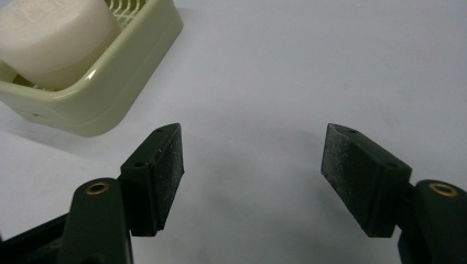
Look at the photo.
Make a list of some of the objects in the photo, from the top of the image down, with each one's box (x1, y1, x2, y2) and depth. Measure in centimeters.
1. white soap bar: [0, 0, 120, 90], 12.2 cm
2. green plastic soap dish: [0, 0, 183, 136], 13.4 cm

